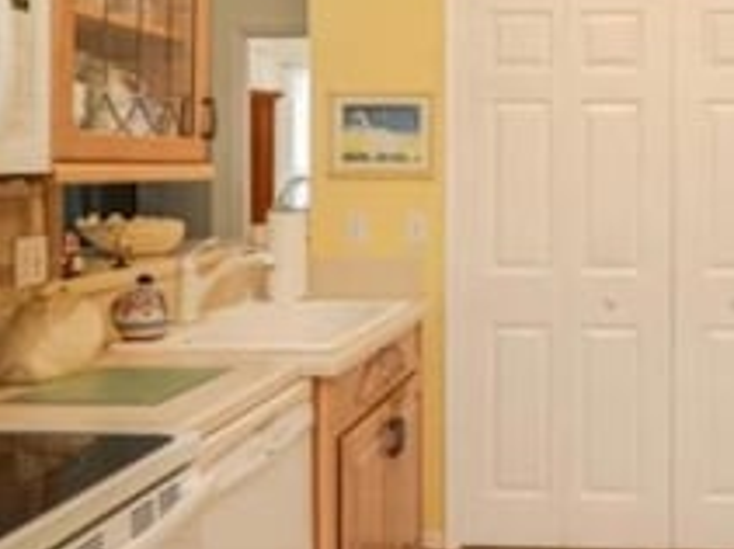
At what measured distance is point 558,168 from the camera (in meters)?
3.62

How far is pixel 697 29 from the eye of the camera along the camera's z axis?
11.2 feet

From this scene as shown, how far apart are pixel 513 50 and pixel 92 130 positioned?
6.10ft

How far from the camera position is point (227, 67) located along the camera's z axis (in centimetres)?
535

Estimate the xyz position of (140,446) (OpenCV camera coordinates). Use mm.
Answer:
(-338, 264, 1851)

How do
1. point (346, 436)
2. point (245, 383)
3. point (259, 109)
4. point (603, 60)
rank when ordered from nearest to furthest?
1. point (245, 383)
2. point (346, 436)
3. point (603, 60)
4. point (259, 109)

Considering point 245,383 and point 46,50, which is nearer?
point 46,50

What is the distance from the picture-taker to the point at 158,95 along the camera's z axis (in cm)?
242

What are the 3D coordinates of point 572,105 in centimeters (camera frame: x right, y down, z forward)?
(72, -59, 358)

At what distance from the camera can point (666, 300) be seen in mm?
3577

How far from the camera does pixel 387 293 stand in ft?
12.4

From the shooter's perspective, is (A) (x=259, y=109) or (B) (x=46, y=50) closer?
(B) (x=46, y=50)

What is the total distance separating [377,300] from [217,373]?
56.3 inches

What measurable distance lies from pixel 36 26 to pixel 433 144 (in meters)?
1.99

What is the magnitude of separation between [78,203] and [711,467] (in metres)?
2.21

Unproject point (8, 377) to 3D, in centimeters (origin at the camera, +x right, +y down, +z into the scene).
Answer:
(-69, 19, 240)

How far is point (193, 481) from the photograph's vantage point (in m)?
1.89

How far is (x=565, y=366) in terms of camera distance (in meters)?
3.71

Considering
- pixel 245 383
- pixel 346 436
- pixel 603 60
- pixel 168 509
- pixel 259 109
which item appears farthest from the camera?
pixel 259 109

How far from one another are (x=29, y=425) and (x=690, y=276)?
226 centimetres

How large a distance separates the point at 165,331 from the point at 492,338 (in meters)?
1.29

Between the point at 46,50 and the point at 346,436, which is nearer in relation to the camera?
the point at 46,50

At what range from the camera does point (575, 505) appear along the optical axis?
12.3 feet
